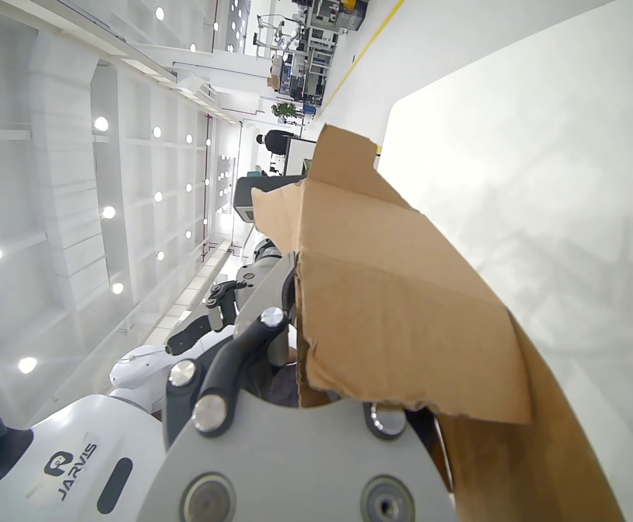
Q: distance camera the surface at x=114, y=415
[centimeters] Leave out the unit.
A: 35
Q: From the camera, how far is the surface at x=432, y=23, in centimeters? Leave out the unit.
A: 146
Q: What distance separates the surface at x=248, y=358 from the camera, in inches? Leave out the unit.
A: 3
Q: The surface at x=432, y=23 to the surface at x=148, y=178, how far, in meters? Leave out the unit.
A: 5.66
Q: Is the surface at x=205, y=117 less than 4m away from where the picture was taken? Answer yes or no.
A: no
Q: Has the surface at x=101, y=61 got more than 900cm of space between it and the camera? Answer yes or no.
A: no
